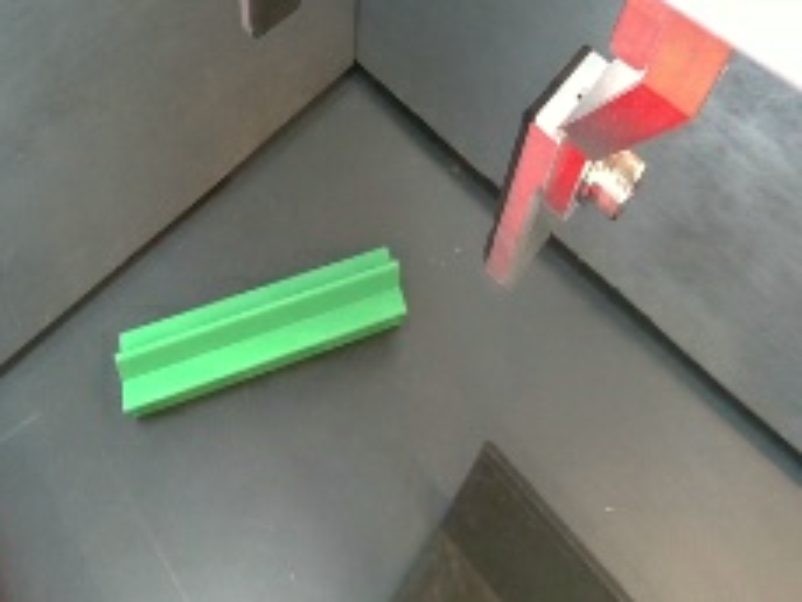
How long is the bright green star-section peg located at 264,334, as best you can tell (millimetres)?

150

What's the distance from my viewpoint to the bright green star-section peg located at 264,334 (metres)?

0.289

